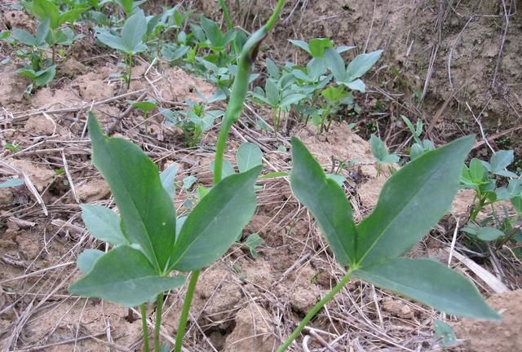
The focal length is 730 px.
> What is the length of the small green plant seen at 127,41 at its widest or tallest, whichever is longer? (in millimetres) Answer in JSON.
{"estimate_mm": 66}
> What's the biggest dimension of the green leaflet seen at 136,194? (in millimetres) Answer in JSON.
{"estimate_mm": 70}
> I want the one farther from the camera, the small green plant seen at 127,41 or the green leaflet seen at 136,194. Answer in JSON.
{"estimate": "small green plant"}
